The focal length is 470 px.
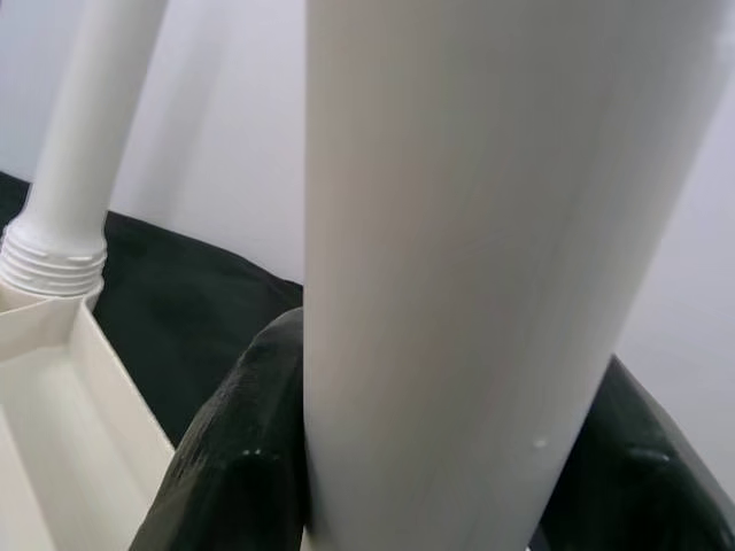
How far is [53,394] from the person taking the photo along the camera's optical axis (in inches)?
11.96

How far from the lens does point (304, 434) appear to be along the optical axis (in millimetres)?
62

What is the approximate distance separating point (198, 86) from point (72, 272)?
212mm

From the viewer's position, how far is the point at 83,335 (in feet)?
1.081

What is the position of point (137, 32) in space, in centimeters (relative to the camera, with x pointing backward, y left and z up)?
(-30.1, 15.0, 15.4)

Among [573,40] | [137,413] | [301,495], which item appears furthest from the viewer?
[137,413]

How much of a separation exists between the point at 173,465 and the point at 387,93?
0.052 m

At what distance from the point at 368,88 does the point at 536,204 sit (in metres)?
0.022

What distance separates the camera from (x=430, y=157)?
0.049m

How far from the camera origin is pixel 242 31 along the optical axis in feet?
1.406

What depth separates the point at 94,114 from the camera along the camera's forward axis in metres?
0.306

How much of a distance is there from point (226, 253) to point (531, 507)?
18.56 inches

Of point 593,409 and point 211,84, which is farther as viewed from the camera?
point 211,84

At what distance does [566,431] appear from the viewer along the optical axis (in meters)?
0.058

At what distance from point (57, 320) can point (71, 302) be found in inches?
0.60

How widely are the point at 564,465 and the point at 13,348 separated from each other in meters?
0.361

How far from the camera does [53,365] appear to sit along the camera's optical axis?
321 millimetres

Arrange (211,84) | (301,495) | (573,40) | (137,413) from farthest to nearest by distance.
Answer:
(211,84)
(137,413)
(301,495)
(573,40)

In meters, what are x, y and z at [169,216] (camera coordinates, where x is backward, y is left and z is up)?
(-0.473, 0.202, 0.054)

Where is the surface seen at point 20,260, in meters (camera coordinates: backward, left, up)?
(-0.322, 0.241, 0.007)

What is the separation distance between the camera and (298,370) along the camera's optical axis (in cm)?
6.6

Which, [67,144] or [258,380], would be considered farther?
[67,144]
